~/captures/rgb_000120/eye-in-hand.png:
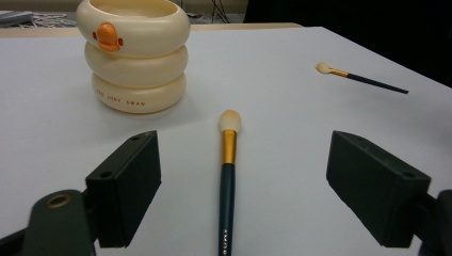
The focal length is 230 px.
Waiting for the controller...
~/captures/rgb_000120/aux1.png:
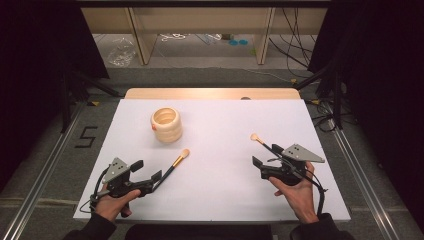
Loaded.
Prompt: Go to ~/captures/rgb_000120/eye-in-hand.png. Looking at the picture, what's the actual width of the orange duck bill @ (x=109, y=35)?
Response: 0.7 inches.

